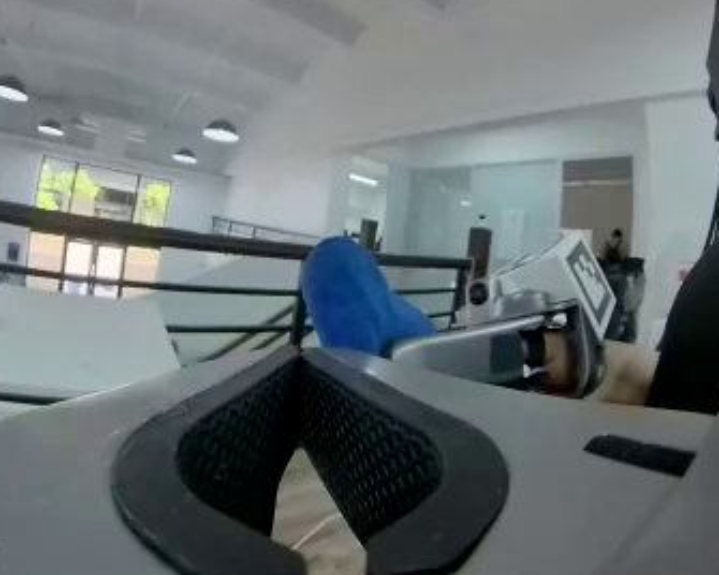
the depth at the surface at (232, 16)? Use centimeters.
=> approximately 304.5 centimeters
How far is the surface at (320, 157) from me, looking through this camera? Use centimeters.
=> approximately 453.9 centimeters
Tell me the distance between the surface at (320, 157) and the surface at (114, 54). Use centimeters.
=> approximately 385.5 centimeters
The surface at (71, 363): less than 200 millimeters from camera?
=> no
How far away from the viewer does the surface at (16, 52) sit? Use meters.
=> approximately 2.452 meters
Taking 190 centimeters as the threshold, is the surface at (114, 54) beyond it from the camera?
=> yes
